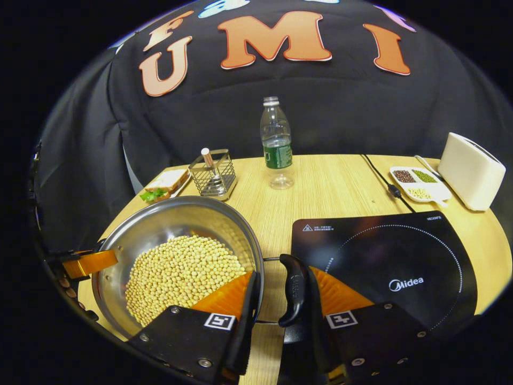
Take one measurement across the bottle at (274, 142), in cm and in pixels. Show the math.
True size ≈ 5.7 cm
Edges: (262, 144), (290, 141)
Size in the image = √((290 - 262)² + (144 - 141)²) = 28 px
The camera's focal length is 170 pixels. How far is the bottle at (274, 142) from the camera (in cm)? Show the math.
Depth = focal length · true size / size in the image = 170 · 5.7 / 28 = 34.6 cm
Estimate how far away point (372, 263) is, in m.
0.167
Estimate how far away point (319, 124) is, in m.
0.519
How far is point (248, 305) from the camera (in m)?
0.083
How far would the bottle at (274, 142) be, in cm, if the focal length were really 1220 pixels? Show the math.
Depth = focal length · true size / size in the image = 1220 · 5.7 / 28 = 248.4 cm
